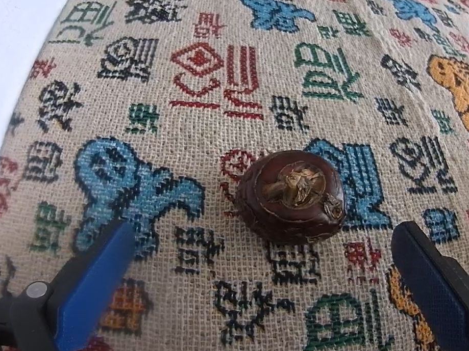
Input: Width across the dark brown round fruit at (290, 199), please.
A) 4.2 centimetres
B) 2.3 centimetres
Output: A) 4.2 centimetres
Input: distance from camera to the dark brown round fruit at (290, 199)?
A) 7.2 centimetres
B) 11.3 centimetres
C) 17.7 centimetres
D) 4.6 centimetres
Output: B) 11.3 centimetres
